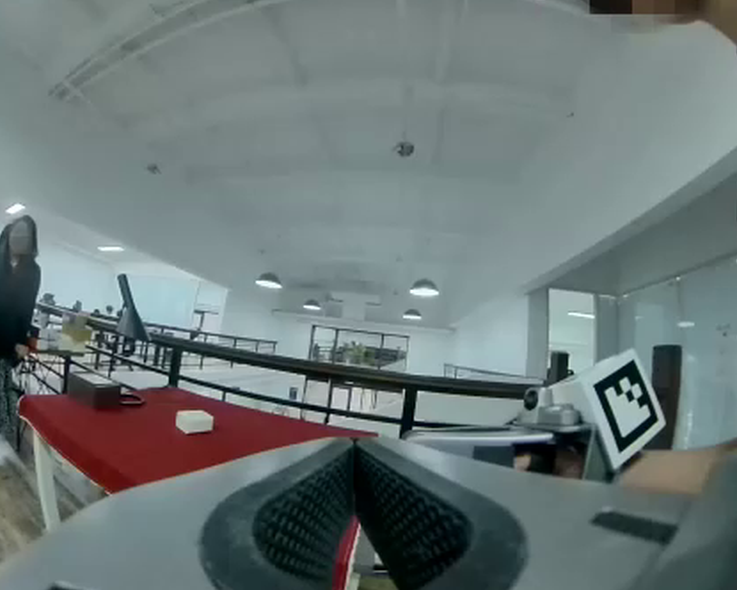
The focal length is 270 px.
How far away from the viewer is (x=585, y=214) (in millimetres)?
2122

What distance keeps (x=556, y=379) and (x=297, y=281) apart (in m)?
6.158

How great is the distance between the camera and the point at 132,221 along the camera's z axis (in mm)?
3388

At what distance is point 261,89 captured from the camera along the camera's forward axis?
8.036 ft

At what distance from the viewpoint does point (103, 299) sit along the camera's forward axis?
17.061 feet

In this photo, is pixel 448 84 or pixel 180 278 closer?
pixel 448 84

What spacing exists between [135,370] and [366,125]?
5.632 m

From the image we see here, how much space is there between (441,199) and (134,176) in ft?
16.260

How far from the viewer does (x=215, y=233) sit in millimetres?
5251

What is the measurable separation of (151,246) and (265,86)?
3.411 meters

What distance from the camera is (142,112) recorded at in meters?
2.494

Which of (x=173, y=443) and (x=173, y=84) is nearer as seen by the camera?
(x=173, y=443)

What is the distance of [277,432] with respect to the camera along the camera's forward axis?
3.114ft

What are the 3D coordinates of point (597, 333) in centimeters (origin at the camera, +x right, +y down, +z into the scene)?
(363.2, 57.8, 355.1)

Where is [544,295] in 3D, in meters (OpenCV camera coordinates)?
(2.664, 0.002, 3.712)

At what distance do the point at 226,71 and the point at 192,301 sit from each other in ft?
17.236

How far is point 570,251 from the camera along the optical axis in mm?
2373

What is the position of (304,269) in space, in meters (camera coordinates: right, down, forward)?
(-1.705, -0.697, 7.024)

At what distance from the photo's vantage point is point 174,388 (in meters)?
1.223

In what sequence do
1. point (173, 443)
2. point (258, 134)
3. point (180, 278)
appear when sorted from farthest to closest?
1. point (180, 278)
2. point (258, 134)
3. point (173, 443)

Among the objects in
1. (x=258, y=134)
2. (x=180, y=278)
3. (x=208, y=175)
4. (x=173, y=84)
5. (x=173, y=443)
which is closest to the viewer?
(x=173, y=443)

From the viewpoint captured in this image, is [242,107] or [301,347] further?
[301,347]

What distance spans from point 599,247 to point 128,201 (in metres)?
6.090
